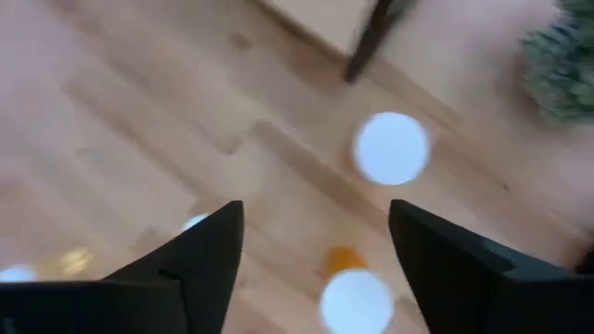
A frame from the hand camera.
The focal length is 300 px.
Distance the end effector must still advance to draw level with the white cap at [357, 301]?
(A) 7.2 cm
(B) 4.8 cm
B
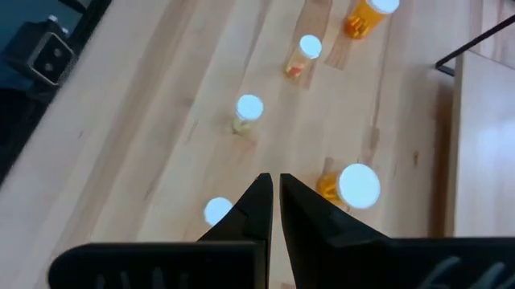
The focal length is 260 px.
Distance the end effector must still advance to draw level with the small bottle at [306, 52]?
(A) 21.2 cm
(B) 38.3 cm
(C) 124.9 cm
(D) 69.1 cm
A
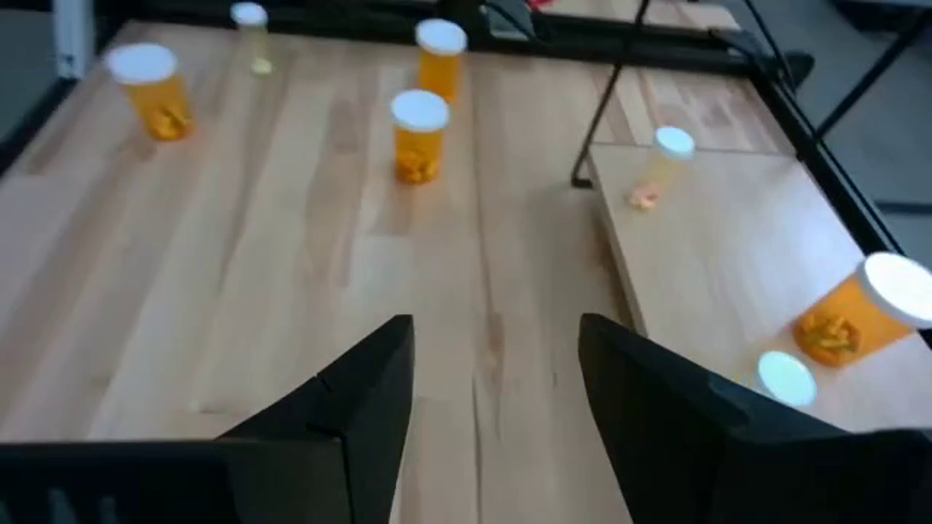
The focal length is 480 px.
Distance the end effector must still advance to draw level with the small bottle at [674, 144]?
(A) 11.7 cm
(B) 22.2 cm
B
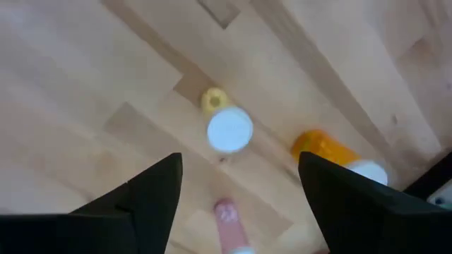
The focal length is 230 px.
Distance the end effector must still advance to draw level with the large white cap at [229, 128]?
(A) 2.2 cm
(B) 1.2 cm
A
